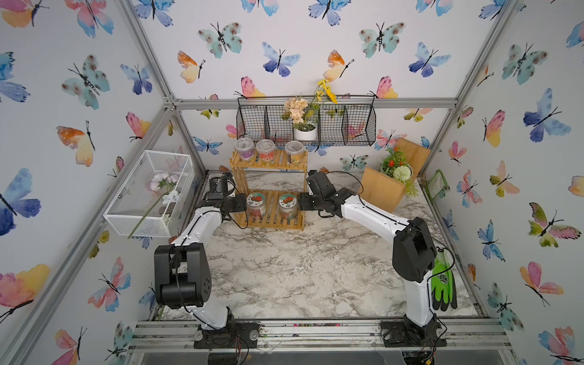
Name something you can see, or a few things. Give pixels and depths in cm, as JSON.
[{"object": "white pot with flowers", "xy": [303, 112], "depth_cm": 83.7}, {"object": "red green potted plant", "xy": [395, 166], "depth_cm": 93.8}, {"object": "aluminium base rail", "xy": [471, 335], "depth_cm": 76.4}, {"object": "pink artificial flower stem", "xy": [161, 182], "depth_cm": 75.4}, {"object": "small green framed sign", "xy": [438, 182], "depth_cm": 112.1}]
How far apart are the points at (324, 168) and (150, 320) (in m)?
0.985
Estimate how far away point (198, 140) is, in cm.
112.0
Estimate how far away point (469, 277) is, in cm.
92.1
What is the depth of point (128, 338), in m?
0.738
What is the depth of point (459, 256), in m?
0.978
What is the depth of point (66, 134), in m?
0.570
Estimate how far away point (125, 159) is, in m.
0.740
